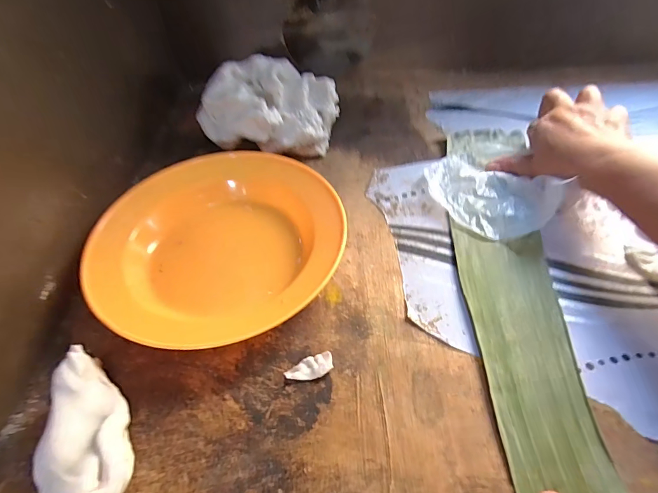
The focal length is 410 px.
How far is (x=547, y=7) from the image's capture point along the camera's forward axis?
540 millimetres

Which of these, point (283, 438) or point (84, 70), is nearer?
point (283, 438)

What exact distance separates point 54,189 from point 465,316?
0.352 meters

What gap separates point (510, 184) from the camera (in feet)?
1.317

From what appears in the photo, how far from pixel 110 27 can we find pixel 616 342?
21.36 inches

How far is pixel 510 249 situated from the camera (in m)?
0.364

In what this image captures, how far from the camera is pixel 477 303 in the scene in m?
0.331

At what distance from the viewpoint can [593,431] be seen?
263mm

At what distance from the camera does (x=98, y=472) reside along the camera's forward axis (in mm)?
242

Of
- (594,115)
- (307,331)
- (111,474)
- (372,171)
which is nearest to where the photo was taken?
(111,474)

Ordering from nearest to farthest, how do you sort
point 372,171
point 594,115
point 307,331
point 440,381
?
1. point 440,381
2. point 307,331
3. point 594,115
4. point 372,171

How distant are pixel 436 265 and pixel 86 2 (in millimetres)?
414

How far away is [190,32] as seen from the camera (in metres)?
0.559

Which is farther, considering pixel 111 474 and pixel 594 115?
pixel 594 115

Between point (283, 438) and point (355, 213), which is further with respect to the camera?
point (355, 213)

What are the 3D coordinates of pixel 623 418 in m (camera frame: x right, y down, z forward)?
(0.191, 0.112, 0.267)

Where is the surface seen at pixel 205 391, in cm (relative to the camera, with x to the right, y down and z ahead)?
(-9.0, 10.6, 30.0)

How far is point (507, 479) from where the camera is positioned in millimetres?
249

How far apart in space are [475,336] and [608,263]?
142 millimetres

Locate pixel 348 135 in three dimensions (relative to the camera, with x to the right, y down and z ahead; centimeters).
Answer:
(2.4, -13.4, 49.6)

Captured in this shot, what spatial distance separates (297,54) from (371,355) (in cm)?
48.0

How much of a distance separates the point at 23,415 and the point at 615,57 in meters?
0.732

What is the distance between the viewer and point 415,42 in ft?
1.834
